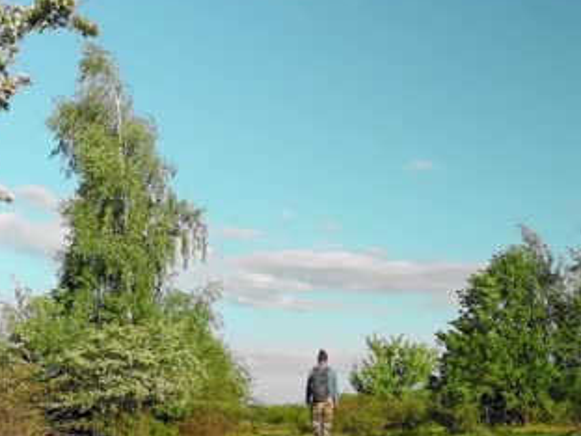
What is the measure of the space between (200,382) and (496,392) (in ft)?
36.5

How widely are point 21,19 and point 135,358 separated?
2128cm

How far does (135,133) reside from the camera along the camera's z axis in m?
42.4

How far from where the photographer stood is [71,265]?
41827 millimetres

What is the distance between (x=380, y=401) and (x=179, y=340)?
7770mm

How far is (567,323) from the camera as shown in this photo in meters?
36.3

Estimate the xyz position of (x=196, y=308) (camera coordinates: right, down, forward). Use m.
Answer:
(-3.81, 3.66, 42.48)

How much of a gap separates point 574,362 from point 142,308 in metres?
16.4

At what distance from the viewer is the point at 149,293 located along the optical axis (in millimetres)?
41148

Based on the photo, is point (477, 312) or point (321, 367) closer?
point (321, 367)

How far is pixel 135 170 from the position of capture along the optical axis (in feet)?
136

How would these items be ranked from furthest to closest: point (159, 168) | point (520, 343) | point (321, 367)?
point (159, 168) > point (520, 343) > point (321, 367)

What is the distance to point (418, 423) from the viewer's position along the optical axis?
36054 millimetres

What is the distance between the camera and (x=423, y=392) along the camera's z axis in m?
36.8

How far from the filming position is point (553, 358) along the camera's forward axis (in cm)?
3599

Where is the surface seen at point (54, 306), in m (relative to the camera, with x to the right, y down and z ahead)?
(-8.81, 3.31, 39.31)

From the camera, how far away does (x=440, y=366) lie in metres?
36.6

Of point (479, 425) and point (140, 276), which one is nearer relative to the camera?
point (479, 425)

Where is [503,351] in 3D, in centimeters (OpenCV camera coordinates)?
(722, 451, 3522)

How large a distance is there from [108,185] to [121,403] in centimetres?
853

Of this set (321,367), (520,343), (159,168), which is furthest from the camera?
(159,168)

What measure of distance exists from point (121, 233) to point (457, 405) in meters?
15.0

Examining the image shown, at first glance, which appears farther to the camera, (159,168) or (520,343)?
(159,168)
